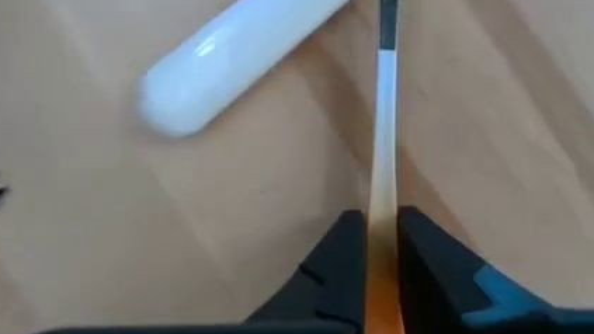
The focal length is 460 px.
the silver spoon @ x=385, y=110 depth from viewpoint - 10.1 cm
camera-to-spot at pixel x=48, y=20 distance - 11.6 cm
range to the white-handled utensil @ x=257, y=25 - 10.3 cm
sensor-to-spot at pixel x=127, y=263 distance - 11.8 cm
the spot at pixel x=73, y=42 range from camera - 11.5 cm
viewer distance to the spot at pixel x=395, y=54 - 10.0 cm
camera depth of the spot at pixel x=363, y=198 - 11.0 cm
